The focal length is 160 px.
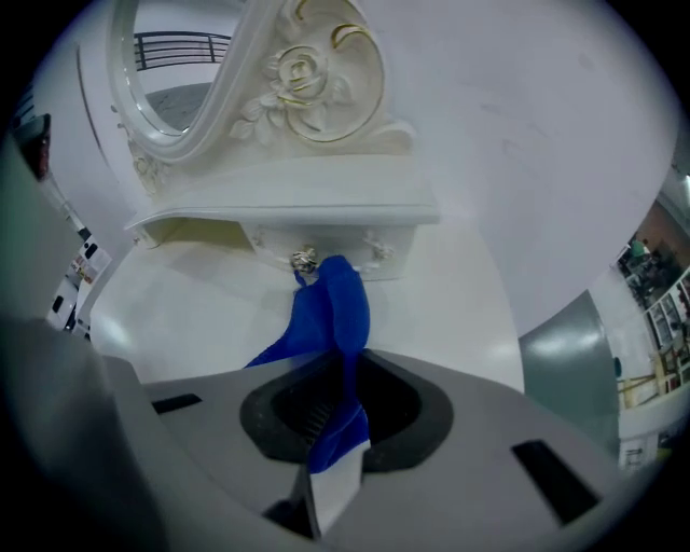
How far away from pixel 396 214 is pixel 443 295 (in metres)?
0.105

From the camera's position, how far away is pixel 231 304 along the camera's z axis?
158 millimetres

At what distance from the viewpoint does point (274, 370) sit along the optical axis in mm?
74

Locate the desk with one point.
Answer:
(194, 314)

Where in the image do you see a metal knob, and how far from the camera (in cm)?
(304, 261), 14.2 cm

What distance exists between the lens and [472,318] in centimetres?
13.0

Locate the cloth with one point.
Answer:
(332, 306)

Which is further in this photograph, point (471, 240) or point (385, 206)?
point (471, 240)

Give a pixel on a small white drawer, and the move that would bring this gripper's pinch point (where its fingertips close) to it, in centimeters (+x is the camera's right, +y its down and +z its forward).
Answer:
(322, 239), offset (-1.3, -7.9, 2.2)

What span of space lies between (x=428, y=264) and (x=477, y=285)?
0.059 metres

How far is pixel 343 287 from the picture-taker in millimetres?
118

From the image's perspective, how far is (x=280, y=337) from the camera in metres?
0.130

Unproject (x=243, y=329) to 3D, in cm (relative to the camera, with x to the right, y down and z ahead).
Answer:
(-10.4, 5.7, 14.0)

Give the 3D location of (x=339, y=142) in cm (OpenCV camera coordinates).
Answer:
(-1.1, -15.1, 16.1)

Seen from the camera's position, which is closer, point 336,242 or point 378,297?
point 336,242

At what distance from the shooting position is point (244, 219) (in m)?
0.110

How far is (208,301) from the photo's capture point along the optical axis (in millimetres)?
162

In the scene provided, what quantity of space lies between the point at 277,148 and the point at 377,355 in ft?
0.866

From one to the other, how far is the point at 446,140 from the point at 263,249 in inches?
10.72

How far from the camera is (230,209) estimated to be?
0.110 m

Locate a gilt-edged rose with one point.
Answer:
[298,70]

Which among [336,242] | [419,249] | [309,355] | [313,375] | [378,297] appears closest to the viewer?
[313,375]
